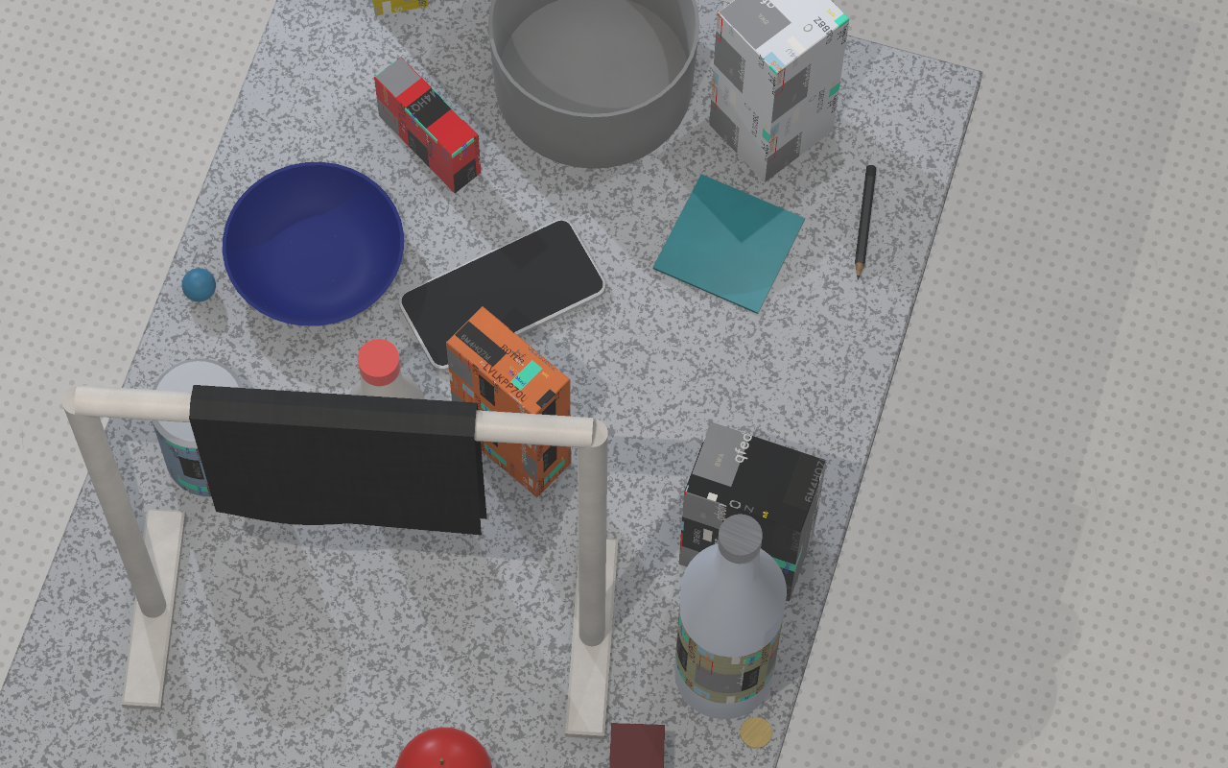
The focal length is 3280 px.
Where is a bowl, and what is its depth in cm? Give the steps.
Position in the image: (313, 244)
Opposite edges: (223, 244), (403, 244)
Size in pixels = 403 - 223 = 180 px
True size ≈ 14.5 cm
Depth = focal length * true size / size in pixels = 3280 * 14.5 / 180 = 264.2 cm
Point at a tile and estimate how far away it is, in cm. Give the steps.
Position in the image: (729, 244)
Opposite edges: (676, 221), (781, 266)
Size in pixels = sqrt((781 - 676)^2 + (266 - 221)^2) = 114 px
True size ≈ 9.3 cm
Depth = focal length * true size / size in pixels = 3280 * 9.3 / 114 = 267.6 cm
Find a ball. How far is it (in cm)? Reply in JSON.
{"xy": [199, 284], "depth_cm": 261.6}
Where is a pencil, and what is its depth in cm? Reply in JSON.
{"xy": [864, 219], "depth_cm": 266.3}
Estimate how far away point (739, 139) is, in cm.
266.8
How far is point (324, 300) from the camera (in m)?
2.63
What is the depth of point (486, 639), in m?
2.53
